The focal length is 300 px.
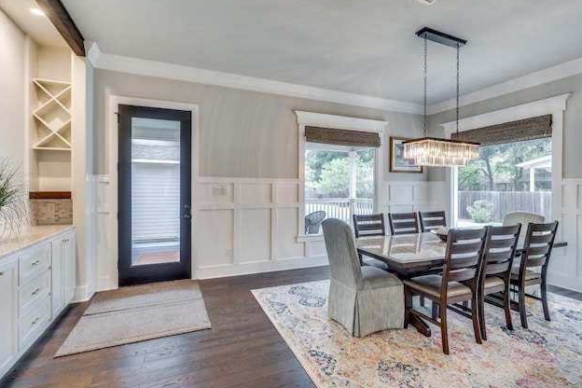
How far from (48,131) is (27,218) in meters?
0.99

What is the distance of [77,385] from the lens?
1931 millimetres

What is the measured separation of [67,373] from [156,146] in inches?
102

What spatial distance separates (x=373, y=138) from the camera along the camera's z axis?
5091mm

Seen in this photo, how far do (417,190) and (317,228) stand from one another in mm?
1994

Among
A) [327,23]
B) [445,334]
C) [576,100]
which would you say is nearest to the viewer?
[445,334]

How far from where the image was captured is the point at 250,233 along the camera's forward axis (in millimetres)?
4329

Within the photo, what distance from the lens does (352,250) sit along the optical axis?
98.2 inches

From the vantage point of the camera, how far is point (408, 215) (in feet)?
12.3

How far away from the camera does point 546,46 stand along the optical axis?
10.6 ft

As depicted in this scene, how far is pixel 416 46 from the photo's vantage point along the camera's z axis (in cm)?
325

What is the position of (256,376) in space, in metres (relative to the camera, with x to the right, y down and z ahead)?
(-0.24, 1.24, 2.04)

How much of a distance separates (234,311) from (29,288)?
167cm

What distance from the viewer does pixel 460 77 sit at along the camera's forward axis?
4165 millimetres

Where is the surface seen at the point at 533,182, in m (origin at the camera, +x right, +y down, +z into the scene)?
(3.39, -0.16, 4.14)

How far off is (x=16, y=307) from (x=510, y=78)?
5.90 meters

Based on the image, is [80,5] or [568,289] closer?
[80,5]

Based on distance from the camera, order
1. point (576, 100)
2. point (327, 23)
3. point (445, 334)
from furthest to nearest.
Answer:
point (576, 100)
point (327, 23)
point (445, 334)

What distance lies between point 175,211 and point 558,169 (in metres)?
4.93

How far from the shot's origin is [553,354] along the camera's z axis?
2.24 meters

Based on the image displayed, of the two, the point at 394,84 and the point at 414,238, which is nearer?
the point at 414,238

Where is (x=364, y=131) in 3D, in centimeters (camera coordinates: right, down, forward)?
(124, -107, 505)

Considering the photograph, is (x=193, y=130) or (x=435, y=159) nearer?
(x=435, y=159)
